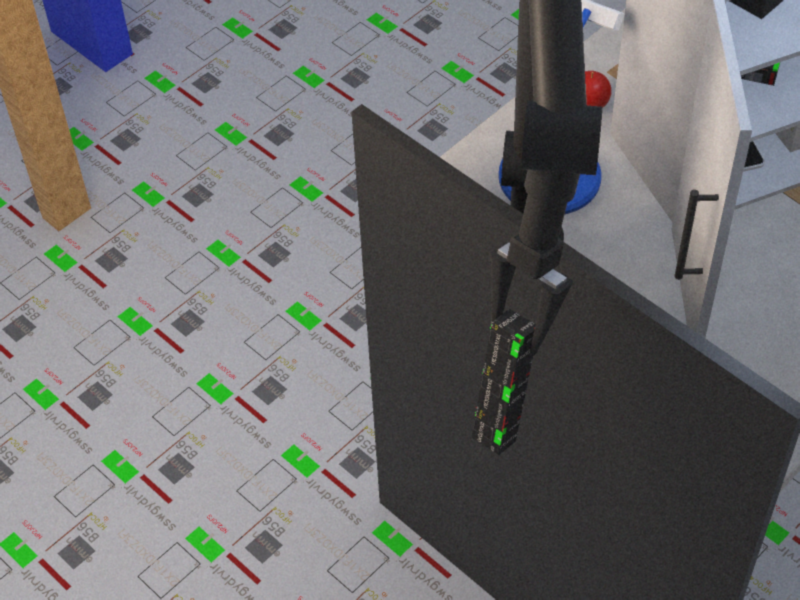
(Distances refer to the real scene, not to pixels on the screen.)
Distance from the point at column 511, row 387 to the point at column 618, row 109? 1.9 feet
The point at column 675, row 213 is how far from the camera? 7.2 feet
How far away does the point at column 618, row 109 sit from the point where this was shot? 7.5 feet
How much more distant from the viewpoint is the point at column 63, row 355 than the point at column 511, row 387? 4.2 feet
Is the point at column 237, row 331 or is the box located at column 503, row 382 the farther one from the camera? the point at column 237, row 331
